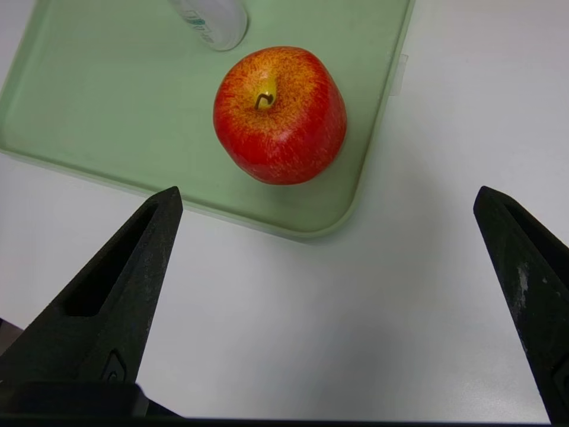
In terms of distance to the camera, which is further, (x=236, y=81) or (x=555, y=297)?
(x=236, y=81)

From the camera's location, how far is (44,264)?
1.121 feet

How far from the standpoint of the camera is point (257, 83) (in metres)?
0.219

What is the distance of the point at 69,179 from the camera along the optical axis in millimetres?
351

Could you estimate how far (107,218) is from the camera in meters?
0.326

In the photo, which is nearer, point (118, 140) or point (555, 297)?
point (555, 297)

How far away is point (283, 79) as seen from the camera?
0.210 meters

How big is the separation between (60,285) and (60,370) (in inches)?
12.34

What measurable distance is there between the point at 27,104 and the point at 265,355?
0.345 metres

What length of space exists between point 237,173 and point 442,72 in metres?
0.157

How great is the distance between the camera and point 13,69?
0.396 m

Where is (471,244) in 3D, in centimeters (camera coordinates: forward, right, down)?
(22.4, 11.1, 1.8)

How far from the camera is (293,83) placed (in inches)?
8.11

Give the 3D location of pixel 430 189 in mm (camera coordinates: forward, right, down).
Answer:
(238, 91, -15)

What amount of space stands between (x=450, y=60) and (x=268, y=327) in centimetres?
21.4

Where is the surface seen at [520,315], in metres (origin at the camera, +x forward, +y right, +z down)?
(0.088, 0.055, 0.024)

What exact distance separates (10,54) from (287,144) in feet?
1.275

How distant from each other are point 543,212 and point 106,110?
0.347 meters

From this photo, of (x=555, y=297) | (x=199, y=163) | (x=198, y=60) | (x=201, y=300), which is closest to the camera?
(x=555, y=297)

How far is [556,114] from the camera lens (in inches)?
8.71

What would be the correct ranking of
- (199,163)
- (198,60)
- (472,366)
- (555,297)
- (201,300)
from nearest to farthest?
(555,297) → (472,366) → (201,300) → (199,163) → (198,60)

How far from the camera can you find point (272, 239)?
0.270m

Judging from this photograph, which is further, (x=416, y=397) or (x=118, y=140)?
(x=118, y=140)
